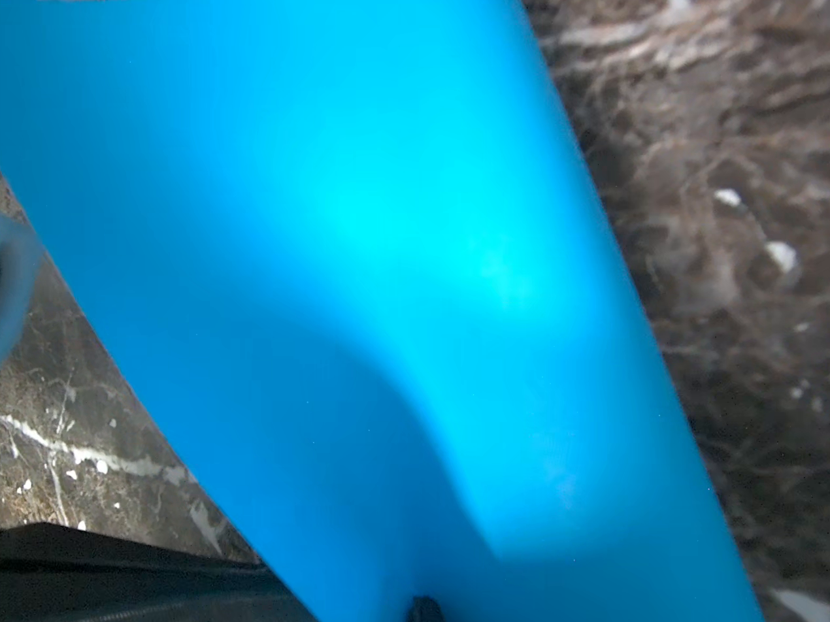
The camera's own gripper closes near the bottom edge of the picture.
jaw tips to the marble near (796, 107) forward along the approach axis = 2 cm
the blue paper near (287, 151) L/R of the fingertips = left
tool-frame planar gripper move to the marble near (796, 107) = right: 6 cm, then up: 9 cm
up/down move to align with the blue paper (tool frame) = up: 8 cm
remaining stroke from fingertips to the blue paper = 3 cm
